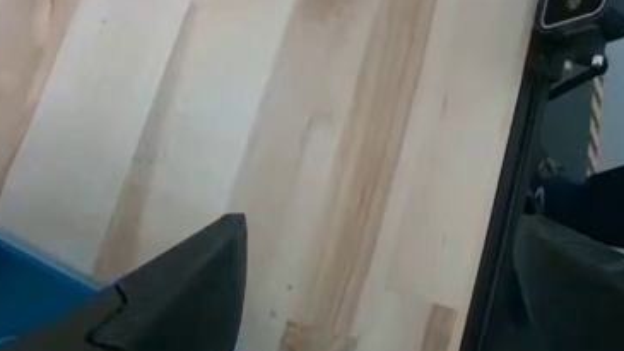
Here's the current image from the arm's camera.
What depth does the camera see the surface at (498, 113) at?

Roughly 30.8 centimetres.

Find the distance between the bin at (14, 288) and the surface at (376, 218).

Roughly 16.3 centimetres.

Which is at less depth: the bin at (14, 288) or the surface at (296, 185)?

The bin at (14, 288).

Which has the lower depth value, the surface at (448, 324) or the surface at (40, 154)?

The surface at (40, 154).

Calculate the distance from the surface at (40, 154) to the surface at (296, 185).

Roughly 11.3 centimetres.

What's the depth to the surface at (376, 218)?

Roughly 28.3 centimetres.

